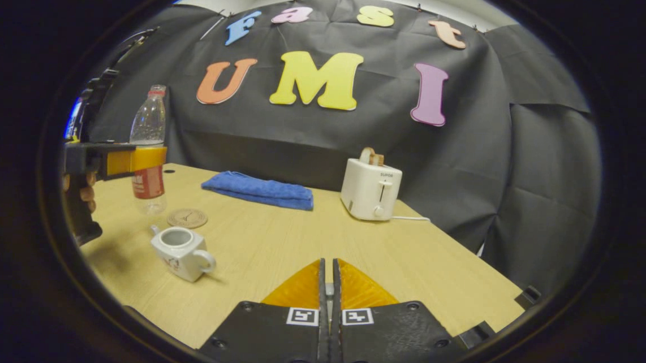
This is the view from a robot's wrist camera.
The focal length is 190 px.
distance camera to the spot at pixel x=435, y=196: 61.5 cm
the coaster seen at x=187, y=217 depth estimate: 30.2 cm
measured depth of the table seen at x=284, y=243: 31.5 cm
Distance (the spot at pixel x=294, y=182, the table seen at x=284, y=243): 42.5 cm
